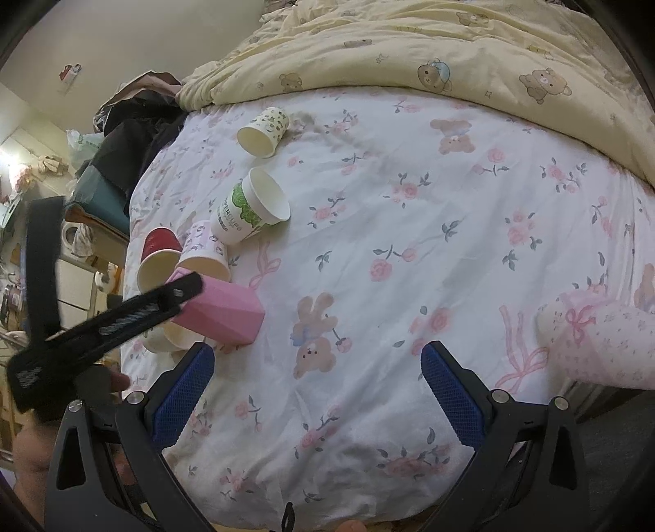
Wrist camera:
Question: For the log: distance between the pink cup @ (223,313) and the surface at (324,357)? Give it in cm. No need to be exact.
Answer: 10 centimetres

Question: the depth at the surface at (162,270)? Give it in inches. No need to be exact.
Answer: 12 inches

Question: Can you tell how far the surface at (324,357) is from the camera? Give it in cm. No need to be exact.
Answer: 21 centimetres

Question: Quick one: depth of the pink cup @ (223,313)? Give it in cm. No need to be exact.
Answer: 22 centimetres

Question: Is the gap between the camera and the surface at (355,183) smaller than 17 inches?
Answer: Yep

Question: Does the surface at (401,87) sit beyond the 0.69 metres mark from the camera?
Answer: Nope

